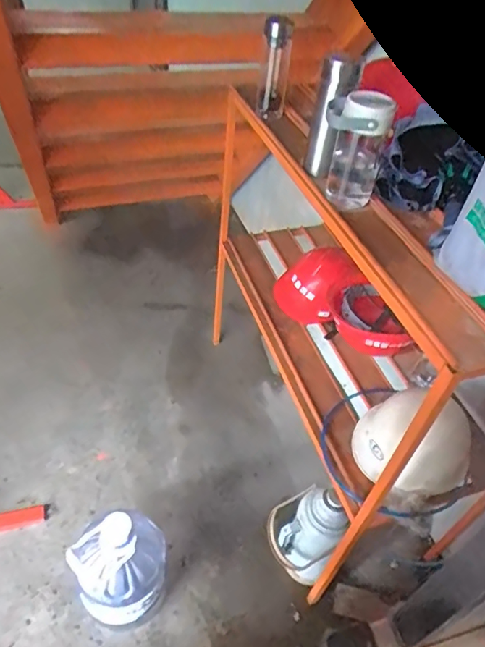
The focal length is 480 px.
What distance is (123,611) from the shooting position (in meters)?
1.052

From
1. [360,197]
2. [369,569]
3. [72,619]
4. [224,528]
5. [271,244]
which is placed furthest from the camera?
[271,244]

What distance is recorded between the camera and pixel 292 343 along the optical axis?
131.1cm

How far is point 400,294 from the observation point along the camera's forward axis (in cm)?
68.2

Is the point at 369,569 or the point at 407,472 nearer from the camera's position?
the point at 407,472

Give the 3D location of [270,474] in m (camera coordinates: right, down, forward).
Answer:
(0.093, 0.503, 1.614)

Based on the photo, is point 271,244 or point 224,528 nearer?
point 224,528

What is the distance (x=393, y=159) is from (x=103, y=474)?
1.231 meters

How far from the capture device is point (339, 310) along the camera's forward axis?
1.241m

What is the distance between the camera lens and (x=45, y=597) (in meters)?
1.251

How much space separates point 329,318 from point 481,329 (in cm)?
67.3

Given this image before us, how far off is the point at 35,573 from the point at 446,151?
1.393 m

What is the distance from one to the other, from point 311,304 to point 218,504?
0.688 metres

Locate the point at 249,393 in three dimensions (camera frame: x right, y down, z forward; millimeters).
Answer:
(26, 262, 1815)

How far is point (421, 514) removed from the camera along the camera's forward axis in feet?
3.106

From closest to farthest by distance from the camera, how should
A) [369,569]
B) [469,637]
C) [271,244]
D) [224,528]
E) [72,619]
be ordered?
[469,637] < [72,619] < [369,569] < [224,528] < [271,244]

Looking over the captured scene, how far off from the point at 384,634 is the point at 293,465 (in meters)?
1.038

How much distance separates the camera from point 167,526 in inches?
54.95

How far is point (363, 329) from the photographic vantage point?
1.198 meters

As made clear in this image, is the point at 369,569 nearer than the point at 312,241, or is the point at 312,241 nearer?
the point at 369,569

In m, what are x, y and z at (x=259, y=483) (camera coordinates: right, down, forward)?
(0.055, 0.513, 1.557)

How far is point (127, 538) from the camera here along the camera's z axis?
994 mm

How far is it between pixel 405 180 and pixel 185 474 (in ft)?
3.643
